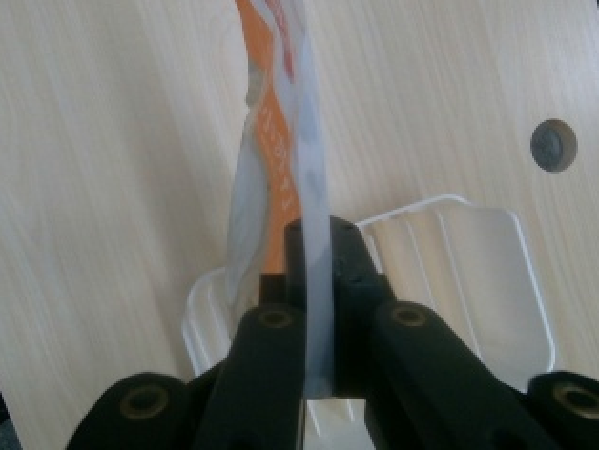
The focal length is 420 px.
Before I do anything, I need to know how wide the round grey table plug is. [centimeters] roughly 4.8 cm
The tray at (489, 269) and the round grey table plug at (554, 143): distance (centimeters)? roughly 15.9 cm
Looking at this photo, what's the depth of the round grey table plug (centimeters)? roughly 38.0 cm
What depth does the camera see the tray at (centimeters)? roughly 31.2 cm
